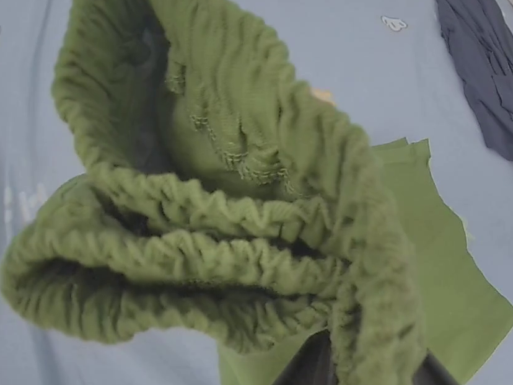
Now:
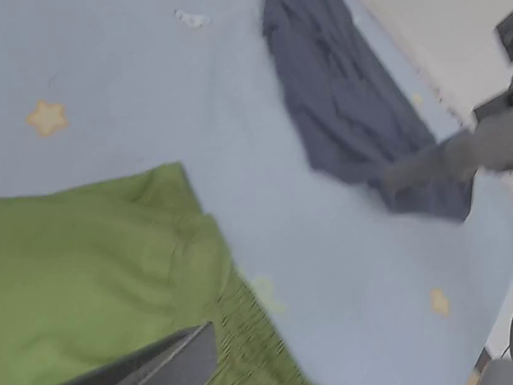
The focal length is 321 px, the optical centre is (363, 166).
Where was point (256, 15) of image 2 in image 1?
[434, 18]
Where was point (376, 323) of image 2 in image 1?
out of view
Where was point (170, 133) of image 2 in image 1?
[401, 116]
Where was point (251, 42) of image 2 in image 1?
[436, 43]
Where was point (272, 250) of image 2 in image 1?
[467, 200]
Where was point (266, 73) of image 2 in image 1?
[450, 70]
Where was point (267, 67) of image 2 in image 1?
[449, 64]
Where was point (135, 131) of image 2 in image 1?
[381, 114]
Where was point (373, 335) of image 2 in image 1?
out of view
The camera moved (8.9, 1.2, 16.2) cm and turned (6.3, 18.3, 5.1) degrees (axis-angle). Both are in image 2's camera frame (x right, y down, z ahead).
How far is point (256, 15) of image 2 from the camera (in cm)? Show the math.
Same point in image 1: (434, 18)
Lens distortion: too large to triangulate
Estimated depth ≈ 47.1 cm
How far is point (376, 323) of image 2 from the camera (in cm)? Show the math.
Same point in image 1: out of view, so can't triangulate
Estimated depth ≈ 29.8 cm
